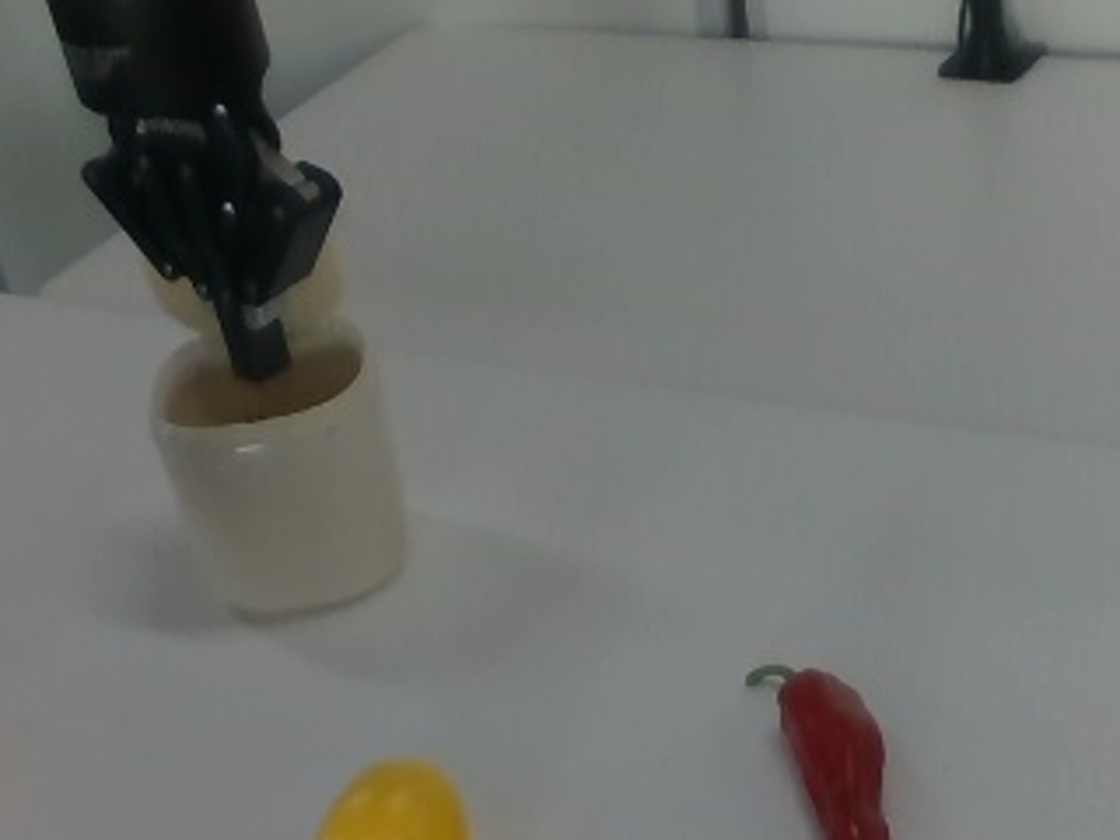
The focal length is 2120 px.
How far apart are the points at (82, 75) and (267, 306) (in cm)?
12.0
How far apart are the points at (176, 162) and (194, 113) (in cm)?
2.3
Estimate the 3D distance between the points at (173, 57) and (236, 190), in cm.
6.0
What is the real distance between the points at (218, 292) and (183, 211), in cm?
3.7
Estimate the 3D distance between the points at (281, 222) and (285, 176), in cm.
1.7
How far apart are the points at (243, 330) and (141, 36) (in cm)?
13.5
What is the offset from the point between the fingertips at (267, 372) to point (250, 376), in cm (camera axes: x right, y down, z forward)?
-0.5, 0.2, -1.1
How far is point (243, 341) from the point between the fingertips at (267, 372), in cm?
2.5
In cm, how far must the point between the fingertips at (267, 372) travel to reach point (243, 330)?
2.9
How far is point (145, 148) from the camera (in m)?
0.833
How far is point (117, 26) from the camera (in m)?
0.775
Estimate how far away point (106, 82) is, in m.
0.790
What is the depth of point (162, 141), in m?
0.831
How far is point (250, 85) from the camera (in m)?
0.806
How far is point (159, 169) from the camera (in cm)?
83.4
